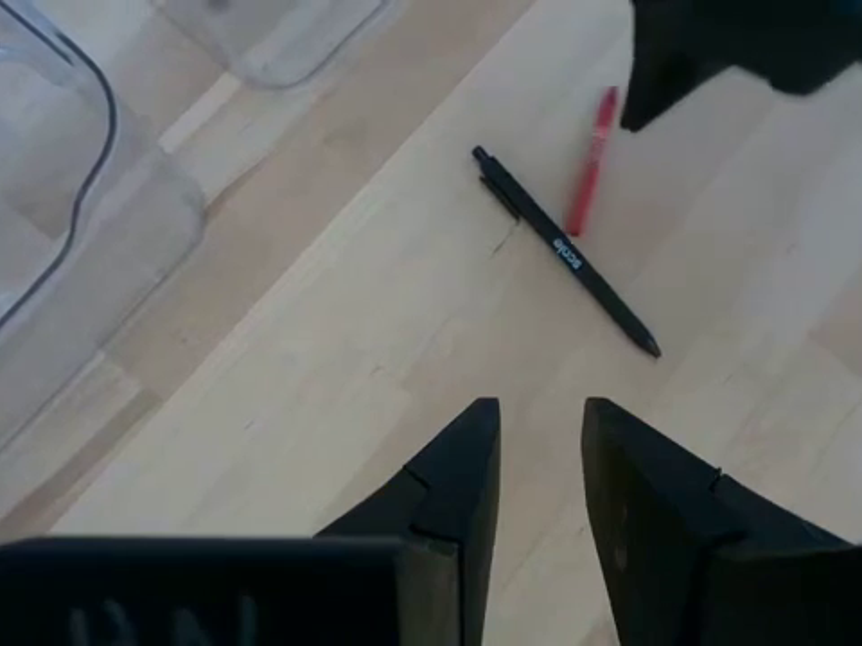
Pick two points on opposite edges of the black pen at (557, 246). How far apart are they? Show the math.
Actual size ≈ 14.7 cm
Edge pixels: (472, 152), (658, 356)
Size in pixels = √((658 - 472)² + (356 - 152)²) = 276 px
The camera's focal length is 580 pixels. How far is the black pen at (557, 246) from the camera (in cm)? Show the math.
Distance from the camera = focal length · actual size / size in pixels = 580 · 14.7 / 276 = 30.9 cm
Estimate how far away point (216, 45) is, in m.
0.306
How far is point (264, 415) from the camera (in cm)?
29.0
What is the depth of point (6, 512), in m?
0.275
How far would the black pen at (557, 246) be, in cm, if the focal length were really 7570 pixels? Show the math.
Distance from the camera = focal length · actual size / size in pixels = 7570 · 14.7 / 276 = 403.2 cm
